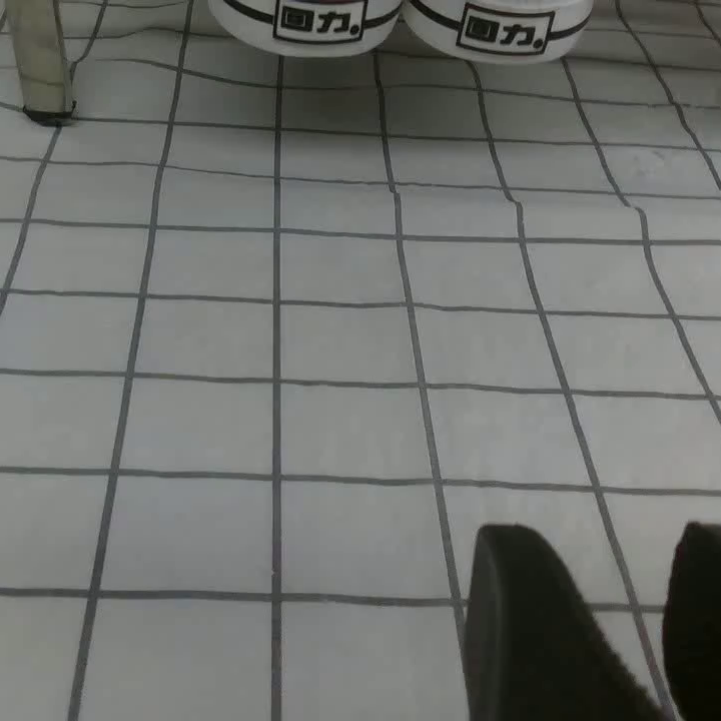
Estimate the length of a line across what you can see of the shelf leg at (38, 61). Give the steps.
Physical size ≈ 2.2 cm
Edges: (16, 66), (65, 57)
Apparent size = sqrt((65 - 16)^2 + (66 - 57)^2) = 50 px
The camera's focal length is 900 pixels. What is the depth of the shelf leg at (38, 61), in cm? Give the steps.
Depth = focal length * physical size / apparent size = 900 * 2.2 / 50 = 39.6 cm
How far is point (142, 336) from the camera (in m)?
0.329
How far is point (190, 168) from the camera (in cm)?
40.8
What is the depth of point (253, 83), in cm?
46.5
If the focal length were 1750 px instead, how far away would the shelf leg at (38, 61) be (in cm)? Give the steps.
Depth = focal length * physical size / apparent size = 1750 * 2.2 / 50 = 77.0 cm
